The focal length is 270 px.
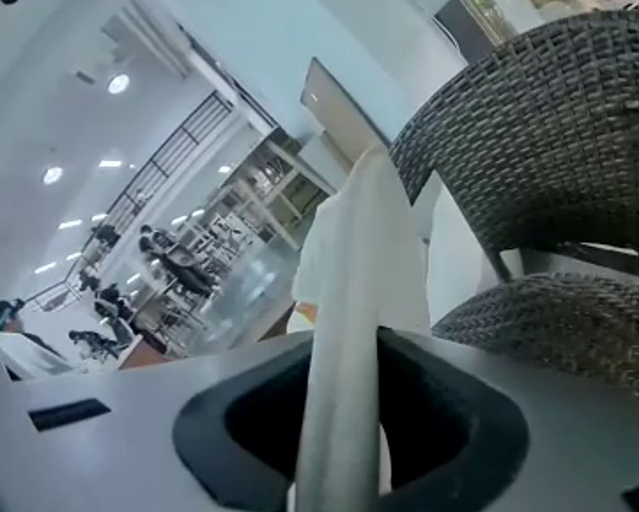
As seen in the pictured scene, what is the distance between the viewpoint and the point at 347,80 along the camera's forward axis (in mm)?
807

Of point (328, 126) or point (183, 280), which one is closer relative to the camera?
point (328, 126)

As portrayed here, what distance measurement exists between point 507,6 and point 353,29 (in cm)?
61.7

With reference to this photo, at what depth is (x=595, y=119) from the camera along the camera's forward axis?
14.8 centimetres

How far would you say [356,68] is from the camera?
0.68m

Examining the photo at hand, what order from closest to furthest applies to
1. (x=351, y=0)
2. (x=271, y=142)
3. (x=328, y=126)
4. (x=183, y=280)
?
(x=351, y=0), (x=328, y=126), (x=271, y=142), (x=183, y=280)

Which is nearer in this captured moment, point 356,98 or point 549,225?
point 549,225

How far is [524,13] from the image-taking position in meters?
0.54

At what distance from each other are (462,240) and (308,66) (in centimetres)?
93.6

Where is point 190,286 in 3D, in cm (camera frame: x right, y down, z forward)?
(-208.1, 53.1, 427.0)

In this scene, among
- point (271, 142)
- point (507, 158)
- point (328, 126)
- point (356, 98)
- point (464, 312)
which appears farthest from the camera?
point (271, 142)

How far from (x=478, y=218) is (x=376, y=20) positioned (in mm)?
619

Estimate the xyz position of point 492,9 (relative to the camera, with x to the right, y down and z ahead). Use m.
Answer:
(0.558, -0.789, 0.519)

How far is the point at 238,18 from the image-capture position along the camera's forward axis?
105.2 centimetres

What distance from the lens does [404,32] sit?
21.68 inches

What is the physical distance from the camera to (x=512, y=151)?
0.849 ft

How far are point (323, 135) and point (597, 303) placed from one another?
1762 mm

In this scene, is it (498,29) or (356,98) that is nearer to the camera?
(498,29)

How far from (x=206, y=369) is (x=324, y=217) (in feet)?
3.48

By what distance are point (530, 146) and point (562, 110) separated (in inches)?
2.39

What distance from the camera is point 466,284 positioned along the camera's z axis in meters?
0.55

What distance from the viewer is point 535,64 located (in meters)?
0.17

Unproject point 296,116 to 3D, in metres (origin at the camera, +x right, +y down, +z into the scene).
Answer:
(-0.205, -1.073, 1.888)
